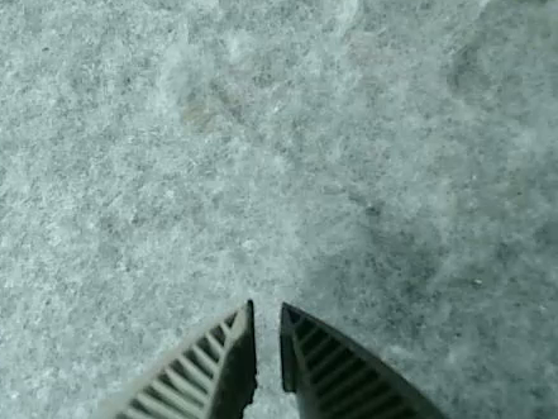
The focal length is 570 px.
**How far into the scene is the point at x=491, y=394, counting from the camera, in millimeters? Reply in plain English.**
It's 119 mm away.

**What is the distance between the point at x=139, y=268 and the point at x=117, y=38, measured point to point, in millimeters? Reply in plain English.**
Looks like 68 mm.

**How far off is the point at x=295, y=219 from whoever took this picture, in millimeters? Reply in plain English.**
It's about 142 mm away.

